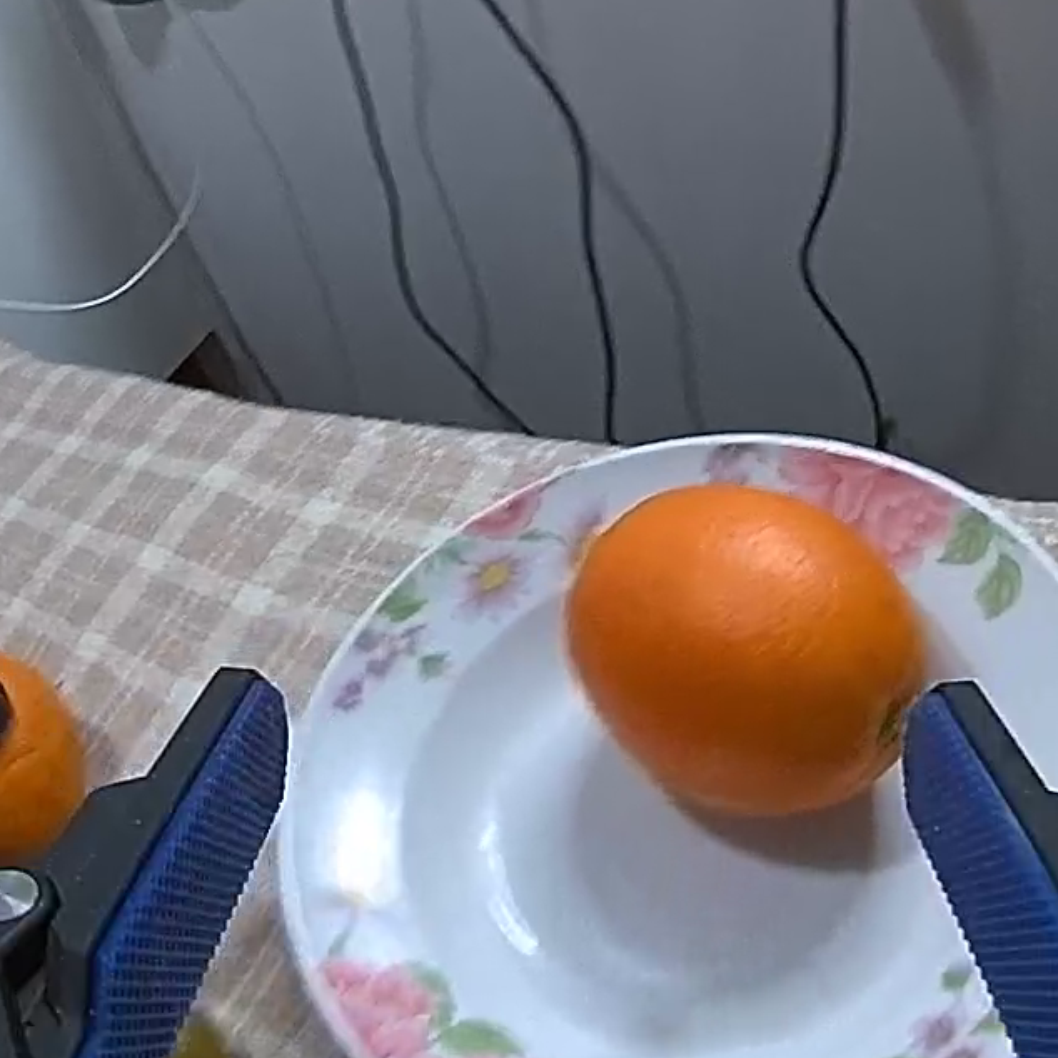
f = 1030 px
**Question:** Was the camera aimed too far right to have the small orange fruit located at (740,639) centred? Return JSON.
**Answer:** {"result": "no"}

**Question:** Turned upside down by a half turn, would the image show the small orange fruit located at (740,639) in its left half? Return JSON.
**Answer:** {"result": "yes"}

